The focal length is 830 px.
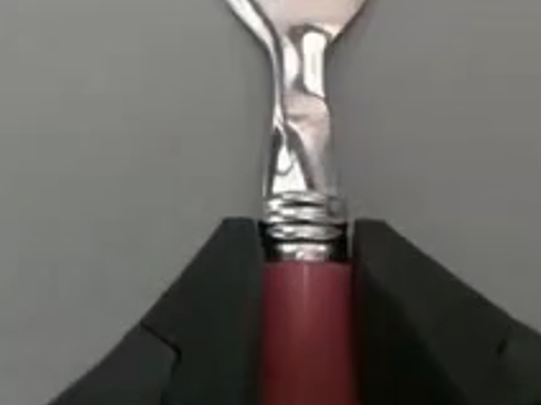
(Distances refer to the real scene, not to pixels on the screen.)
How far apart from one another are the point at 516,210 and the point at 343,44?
1.24 inches

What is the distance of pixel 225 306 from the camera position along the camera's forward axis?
0.080 m

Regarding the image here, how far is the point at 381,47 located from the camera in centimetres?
11.2

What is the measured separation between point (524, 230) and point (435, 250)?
0.012 metres

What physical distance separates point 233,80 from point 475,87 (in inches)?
1.28

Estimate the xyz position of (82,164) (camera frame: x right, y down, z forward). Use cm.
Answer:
(-2.5, -0.5, 10.7)

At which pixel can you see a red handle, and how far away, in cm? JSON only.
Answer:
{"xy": [304, 347], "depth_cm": 9.5}

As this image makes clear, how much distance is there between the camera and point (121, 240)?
104 mm

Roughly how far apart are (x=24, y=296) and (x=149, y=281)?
15 millimetres

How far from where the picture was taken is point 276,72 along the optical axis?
0.108 meters

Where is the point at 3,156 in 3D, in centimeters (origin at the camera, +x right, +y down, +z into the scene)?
(-3.5, -0.6, 10.6)

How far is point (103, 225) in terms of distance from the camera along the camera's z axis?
105mm

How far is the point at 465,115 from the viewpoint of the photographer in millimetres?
110

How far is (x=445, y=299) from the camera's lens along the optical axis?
0.083 metres

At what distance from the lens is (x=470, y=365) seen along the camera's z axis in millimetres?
70
